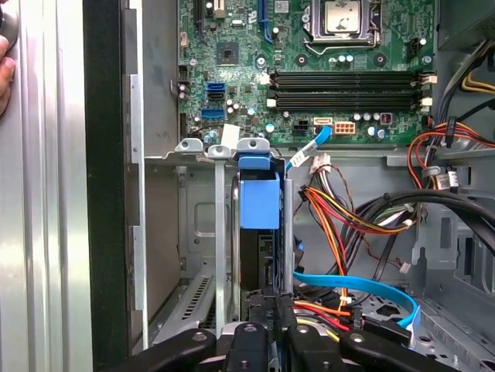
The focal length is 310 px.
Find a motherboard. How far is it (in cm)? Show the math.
Position in the image: (277, 69)
Endpoints: (178, 73), (433, 73)
Size in pixels = 433 - 178 = 255 px
Physical size ≈ 24.0 cm
Distance from the camera = focal length × physical size / size in pixels = 310 × 24.0 / 255 = 29.2 cm
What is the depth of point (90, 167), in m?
0.15
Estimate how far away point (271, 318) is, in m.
0.14
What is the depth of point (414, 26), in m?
0.29
